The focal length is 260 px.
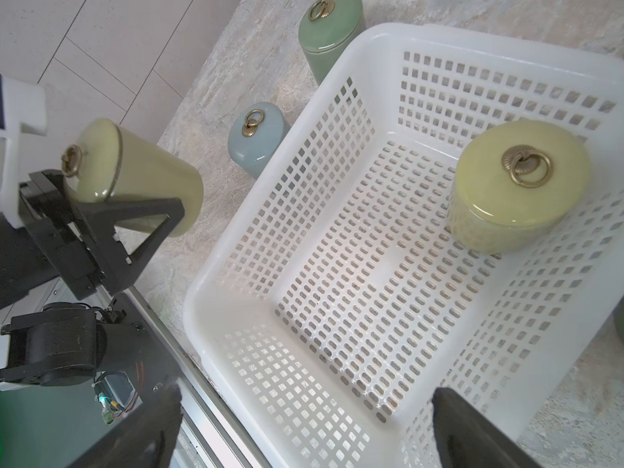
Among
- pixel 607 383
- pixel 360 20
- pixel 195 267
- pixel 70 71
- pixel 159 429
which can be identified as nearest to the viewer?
pixel 159 429

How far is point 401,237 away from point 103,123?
30.2cm

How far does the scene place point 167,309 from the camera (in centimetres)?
42.4

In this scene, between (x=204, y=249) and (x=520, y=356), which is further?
(x=204, y=249)

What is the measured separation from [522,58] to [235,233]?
0.274 meters

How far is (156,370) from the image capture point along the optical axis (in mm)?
385

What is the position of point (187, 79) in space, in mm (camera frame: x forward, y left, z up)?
(627, 295, 339)

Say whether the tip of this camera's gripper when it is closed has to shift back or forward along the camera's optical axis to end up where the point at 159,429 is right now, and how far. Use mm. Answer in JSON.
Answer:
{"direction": "back", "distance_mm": 19}

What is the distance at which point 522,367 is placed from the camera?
17.4 centimetres

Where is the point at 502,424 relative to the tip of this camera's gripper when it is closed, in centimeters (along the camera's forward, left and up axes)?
(7.1, -12.2, -5.8)

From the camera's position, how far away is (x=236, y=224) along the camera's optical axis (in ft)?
0.899

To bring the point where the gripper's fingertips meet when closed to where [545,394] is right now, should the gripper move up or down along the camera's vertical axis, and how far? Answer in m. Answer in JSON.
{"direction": "down", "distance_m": 0.033}

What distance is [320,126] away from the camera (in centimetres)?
28.5

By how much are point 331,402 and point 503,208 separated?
0.231m

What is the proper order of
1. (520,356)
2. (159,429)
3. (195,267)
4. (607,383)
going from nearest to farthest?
(159,429), (520,356), (607,383), (195,267)

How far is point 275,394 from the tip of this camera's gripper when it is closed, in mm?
187

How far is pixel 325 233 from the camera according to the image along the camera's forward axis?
0.350 m

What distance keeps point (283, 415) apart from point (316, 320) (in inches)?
4.24

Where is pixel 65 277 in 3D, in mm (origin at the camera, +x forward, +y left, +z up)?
(192, 186, -31)

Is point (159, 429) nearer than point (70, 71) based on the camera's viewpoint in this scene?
Yes

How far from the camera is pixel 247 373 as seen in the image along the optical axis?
0.841 feet

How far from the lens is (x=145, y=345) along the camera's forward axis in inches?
15.90

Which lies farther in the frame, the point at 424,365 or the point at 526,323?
the point at 424,365

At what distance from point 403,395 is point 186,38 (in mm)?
754

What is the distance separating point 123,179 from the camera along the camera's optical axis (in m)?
0.201

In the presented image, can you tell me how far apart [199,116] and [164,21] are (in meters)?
0.208

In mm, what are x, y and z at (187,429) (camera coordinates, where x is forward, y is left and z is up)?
(348, 173, -253)
